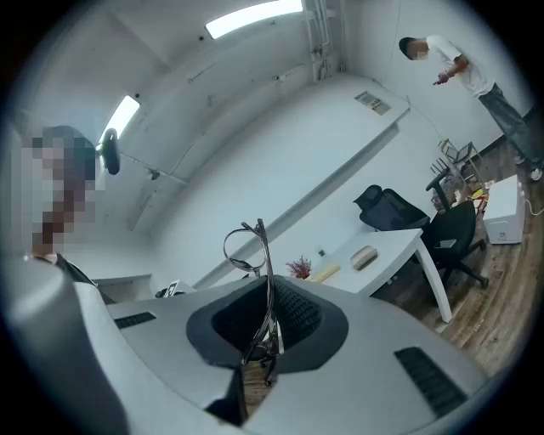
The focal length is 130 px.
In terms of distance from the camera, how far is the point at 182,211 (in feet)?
6.480

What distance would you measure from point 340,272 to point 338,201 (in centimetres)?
94.0

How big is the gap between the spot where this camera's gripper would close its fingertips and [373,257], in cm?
74.9

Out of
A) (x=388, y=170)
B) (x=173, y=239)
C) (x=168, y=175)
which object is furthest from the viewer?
(x=173, y=239)

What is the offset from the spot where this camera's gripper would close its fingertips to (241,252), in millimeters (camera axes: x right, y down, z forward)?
(-404, 456, 1599)

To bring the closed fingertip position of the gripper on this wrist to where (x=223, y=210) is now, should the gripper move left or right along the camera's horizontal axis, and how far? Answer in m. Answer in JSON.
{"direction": "left", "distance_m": 0.672}

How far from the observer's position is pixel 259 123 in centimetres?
181.0

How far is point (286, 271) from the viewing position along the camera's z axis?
150.8cm

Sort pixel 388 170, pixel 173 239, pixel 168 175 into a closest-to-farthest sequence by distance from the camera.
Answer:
1. pixel 388 170
2. pixel 168 175
3. pixel 173 239

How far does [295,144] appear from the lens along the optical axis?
1586mm

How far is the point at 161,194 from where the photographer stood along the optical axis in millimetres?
1817

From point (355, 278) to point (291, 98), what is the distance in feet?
8.583

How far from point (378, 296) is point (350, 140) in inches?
67.83

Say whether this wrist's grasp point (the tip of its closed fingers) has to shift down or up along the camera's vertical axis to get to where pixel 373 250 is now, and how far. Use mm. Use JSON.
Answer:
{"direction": "down", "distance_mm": 135}

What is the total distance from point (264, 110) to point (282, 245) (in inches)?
85.83

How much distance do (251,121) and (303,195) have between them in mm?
1574

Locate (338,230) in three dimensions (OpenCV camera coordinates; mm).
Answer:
(786, 177, 1412)

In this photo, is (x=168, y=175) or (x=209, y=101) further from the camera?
(x=168, y=175)

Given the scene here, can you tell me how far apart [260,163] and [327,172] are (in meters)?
0.878

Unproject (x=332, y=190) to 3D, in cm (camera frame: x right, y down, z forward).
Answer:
(75.7, -31.0, 150.1)

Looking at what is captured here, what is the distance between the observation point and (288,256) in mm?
1531

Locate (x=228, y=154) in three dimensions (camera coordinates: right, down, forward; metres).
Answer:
(-0.690, -0.973, 1.871)

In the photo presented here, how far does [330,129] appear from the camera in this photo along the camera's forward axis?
4.844ft

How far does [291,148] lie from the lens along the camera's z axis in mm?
1593

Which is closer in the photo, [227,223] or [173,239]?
[227,223]

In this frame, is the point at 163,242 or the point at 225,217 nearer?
the point at 225,217

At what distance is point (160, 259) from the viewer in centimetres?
202.1
